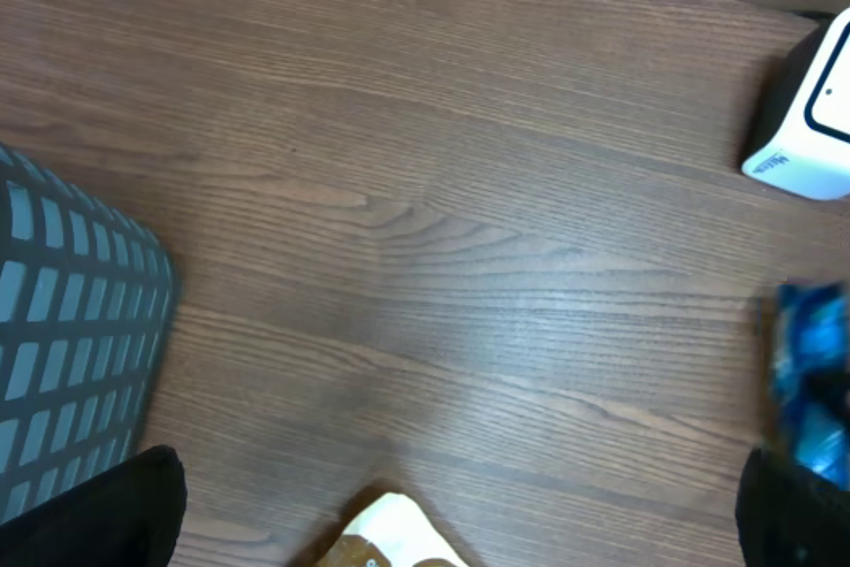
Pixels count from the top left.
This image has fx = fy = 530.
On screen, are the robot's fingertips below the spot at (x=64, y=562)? No.
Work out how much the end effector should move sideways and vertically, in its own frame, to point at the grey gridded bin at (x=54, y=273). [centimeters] 19 cm left and 3 cm down.
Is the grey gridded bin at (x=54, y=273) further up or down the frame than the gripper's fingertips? Up.
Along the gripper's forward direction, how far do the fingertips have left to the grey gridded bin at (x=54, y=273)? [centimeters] Around 15 cm.
